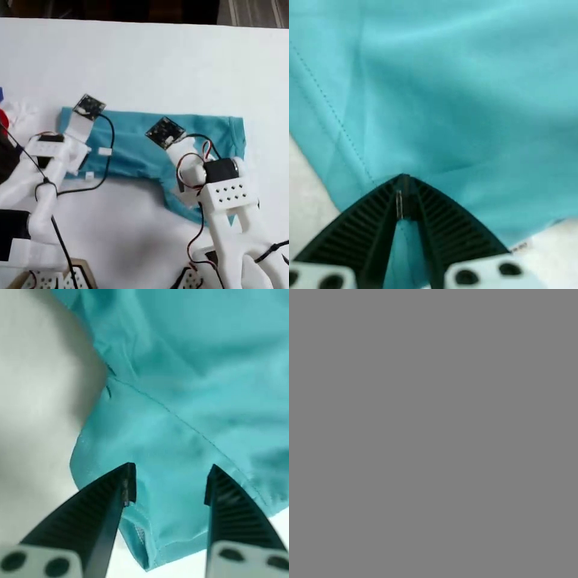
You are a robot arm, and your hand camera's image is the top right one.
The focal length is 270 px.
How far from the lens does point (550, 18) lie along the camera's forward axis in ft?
0.381

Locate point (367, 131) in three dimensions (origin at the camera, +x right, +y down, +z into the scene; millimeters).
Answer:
(-30, -6, 122)

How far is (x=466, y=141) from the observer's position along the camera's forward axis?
0.393ft

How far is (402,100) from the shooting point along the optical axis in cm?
12.1

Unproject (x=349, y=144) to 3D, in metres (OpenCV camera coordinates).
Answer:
(-0.038, 0.000, 0.121)

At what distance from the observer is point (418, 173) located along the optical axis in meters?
0.123

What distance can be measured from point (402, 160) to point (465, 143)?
2.9cm

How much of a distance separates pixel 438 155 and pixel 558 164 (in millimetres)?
52

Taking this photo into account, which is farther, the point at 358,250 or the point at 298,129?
the point at 298,129

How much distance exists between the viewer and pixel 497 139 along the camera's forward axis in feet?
0.391

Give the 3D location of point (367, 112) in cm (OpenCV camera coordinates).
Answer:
(-3.0, -1.5, 12.2)

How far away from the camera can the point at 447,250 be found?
0.083 meters

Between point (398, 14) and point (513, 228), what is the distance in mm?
105

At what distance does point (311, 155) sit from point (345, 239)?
53 millimetres

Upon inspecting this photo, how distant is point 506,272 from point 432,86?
0.076m

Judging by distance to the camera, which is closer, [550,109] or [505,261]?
[505,261]

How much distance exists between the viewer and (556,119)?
117 mm

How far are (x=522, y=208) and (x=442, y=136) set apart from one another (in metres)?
0.046

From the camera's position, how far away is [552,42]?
118 mm

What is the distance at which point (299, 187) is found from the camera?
4.96 inches

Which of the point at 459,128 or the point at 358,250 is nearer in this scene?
the point at 358,250
